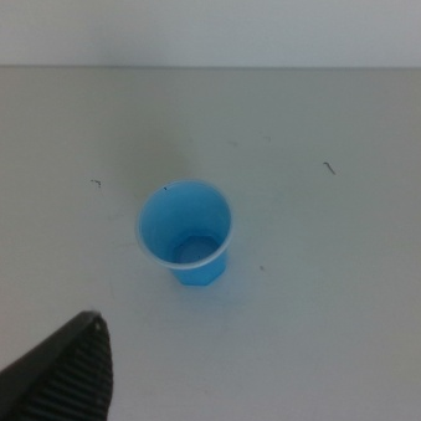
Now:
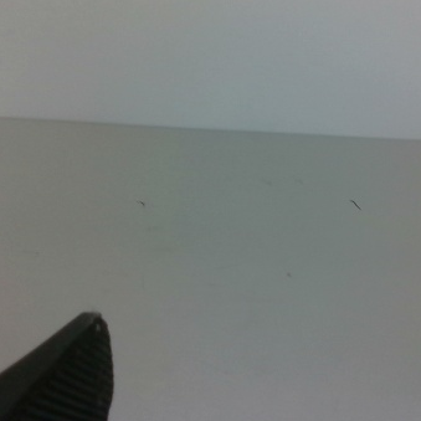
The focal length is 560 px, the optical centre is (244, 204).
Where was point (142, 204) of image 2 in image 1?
[100, 184]
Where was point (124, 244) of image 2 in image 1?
[88, 240]
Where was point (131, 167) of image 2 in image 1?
[81, 130]
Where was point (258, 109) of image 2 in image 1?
[218, 44]
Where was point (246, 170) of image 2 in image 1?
[210, 127]
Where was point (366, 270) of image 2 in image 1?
[341, 256]
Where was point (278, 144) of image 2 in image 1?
[244, 85]
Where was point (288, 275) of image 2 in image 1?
[262, 268]
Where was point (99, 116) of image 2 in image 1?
[35, 56]
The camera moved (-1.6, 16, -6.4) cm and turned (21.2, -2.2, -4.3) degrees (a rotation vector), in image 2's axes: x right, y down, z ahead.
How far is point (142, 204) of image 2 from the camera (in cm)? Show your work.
Same point in image 1: (100, 184)
Lens distortion: small
With the camera's turn undone = (100, 184) rotated by (-21.2, 2.2, 4.3) degrees = (110, 387)
Disparity in y = 387 − 204 = 183 px
Pixels from centre = 387 − 204 = 183 px
Depth = (focal length × move down − pixels from centre × move ahead) ÷ disparity = (560 × 16 − 183 × (-6.4)) ÷ 183 = (8960 − (-1171.2)) ÷ 183 = 10131.2 ÷ 183 = 55.4 cm
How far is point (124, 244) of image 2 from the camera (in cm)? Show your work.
Same point in image 1: (88, 240)
Lens distortion: small
With the camera's turn undone = (88, 240) rotated by (-21.2, 2.2, 4.3) degrees = (87, 449)
Disparity in y = 449 − 244 = 205 px
Pixels from centre = 449 − 204 = 245 px
Depth = (focal length × move down − pixels from centre × move ahead) ÷ disparity = (560 × 16 − 245 × (-6.4)) ÷ 205 = (8960 − (-1568)) ÷ 205 = 10528 ÷ 205 = 51.4 cm
